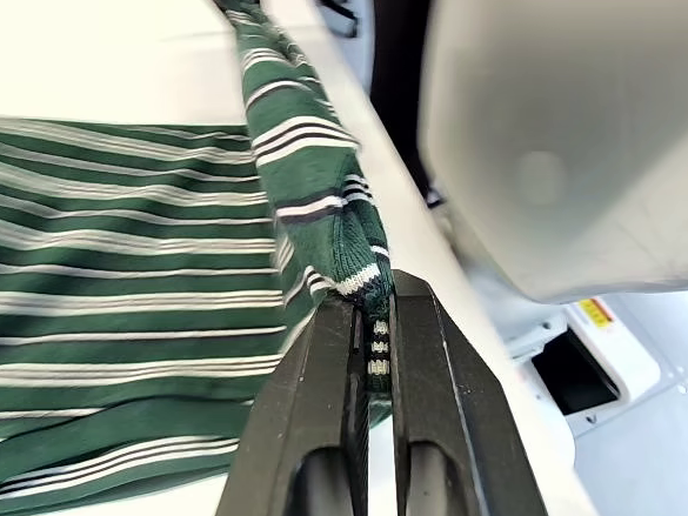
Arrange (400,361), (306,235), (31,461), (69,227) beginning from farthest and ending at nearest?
(69,227)
(31,461)
(306,235)
(400,361)

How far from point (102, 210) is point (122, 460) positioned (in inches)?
6.04

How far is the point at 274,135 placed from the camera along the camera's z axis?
10.8 cm

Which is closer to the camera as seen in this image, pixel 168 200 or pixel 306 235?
pixel 306 235

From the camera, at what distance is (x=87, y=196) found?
24.7cm

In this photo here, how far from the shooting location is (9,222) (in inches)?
8.86

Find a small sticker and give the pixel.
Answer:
[594, 313]

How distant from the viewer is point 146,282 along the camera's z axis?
219mm

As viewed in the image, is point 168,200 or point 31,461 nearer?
point 31,461

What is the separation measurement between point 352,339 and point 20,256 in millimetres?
242

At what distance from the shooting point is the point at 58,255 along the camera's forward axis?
0.709 feet

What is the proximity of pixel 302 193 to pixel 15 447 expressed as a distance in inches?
7.67

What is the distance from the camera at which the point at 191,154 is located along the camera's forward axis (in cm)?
27.7

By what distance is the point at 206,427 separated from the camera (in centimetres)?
17.9

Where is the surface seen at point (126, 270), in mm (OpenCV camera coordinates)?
(-133, 8, 222)

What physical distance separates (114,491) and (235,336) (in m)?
0.089

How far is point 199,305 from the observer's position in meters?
0.215

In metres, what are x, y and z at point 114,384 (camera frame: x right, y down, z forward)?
(-0.118, 0.066, 0.185)
